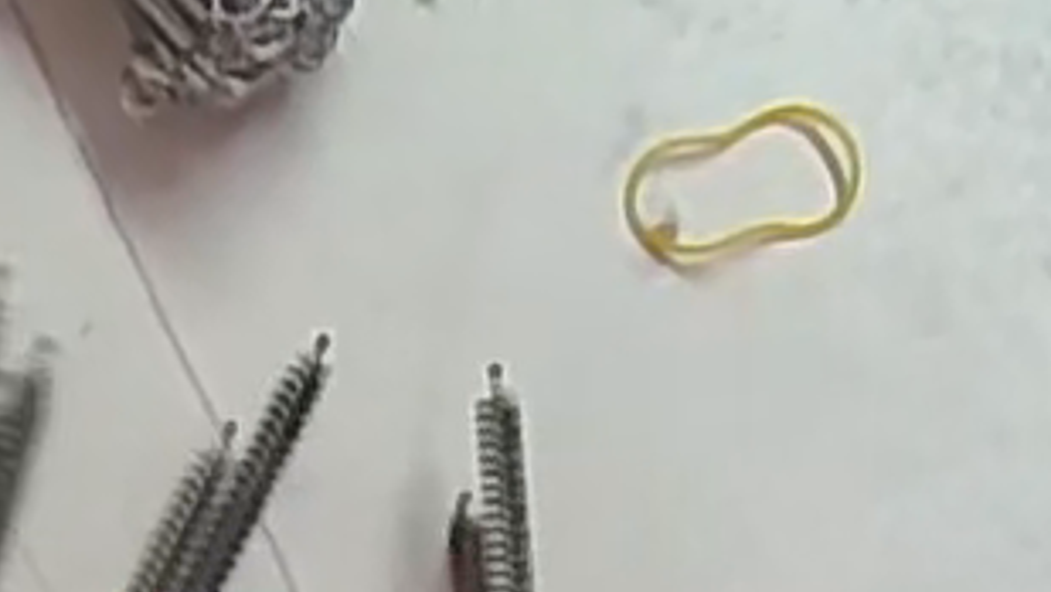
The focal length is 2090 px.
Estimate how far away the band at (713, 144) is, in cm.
38.6
